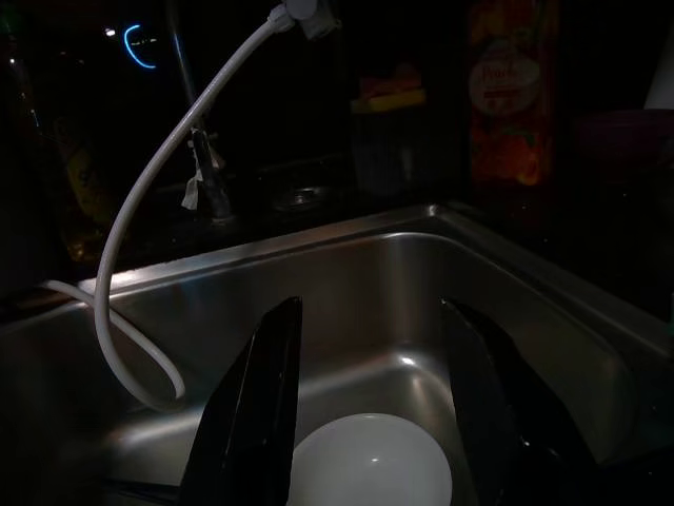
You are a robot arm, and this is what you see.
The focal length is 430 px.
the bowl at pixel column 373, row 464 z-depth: 16.6 inches
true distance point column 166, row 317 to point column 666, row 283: 18.0 inches
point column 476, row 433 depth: 3.3 inches
